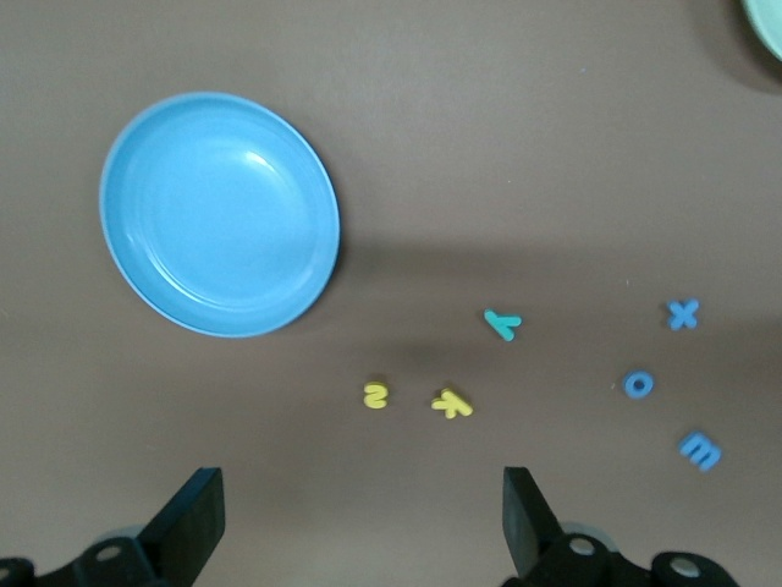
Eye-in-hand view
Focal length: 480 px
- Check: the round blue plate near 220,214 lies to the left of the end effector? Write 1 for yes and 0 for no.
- 1
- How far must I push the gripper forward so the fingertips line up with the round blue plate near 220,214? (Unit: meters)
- About 0.247 m.
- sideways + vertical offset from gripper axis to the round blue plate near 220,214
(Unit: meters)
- 0.138 m left and 0.112 m up.
